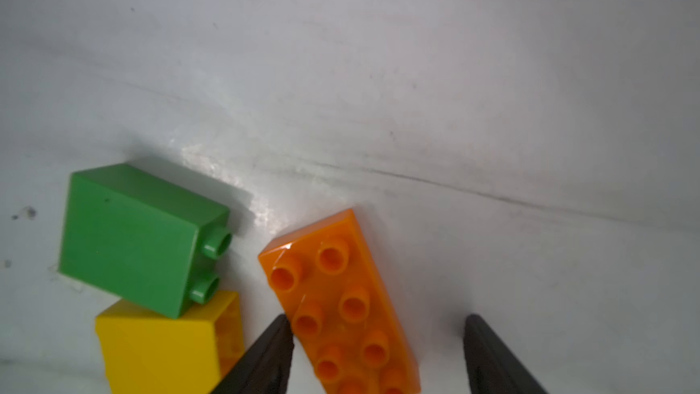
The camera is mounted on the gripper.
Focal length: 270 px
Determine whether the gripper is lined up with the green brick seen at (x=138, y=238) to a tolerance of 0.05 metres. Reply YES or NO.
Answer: NO.
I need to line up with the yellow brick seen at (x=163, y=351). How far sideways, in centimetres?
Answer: Best guess: 7 centimetres left.
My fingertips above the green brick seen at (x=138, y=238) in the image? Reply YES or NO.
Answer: NO.
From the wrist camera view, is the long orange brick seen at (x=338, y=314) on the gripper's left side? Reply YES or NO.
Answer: YES.
